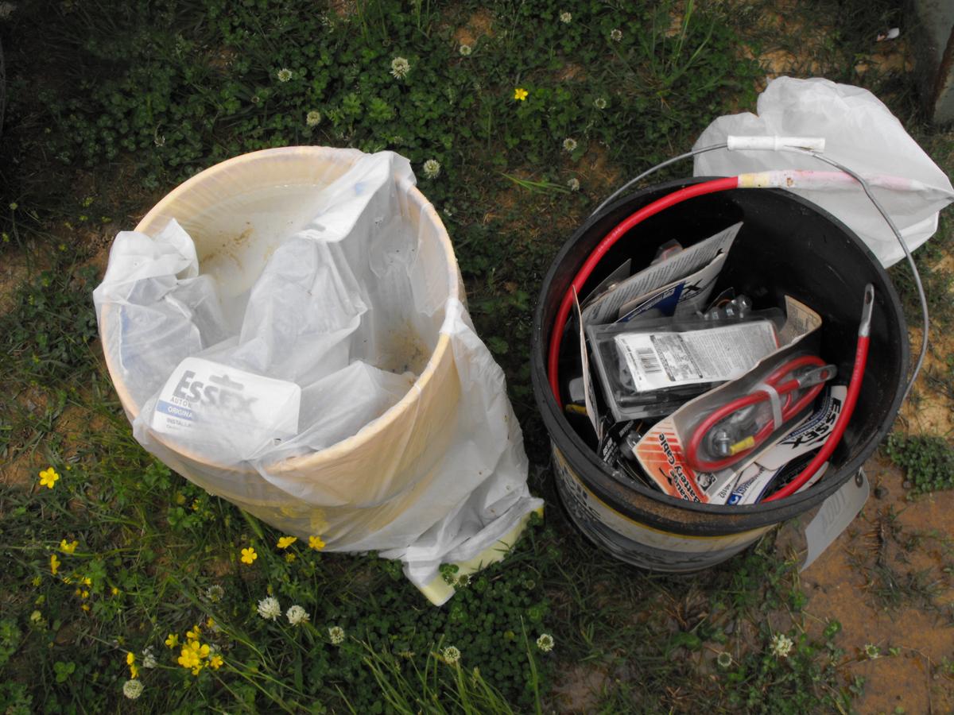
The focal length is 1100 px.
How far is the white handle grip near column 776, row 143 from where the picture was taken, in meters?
approx. 0.904 m
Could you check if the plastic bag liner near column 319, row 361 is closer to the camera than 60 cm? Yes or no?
no
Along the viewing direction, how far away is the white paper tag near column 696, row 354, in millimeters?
approx. 941 mm
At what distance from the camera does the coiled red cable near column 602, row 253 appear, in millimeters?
approx. 922 mm
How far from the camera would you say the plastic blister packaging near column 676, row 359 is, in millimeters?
approx. 929 mm
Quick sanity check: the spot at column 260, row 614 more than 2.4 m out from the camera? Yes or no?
no
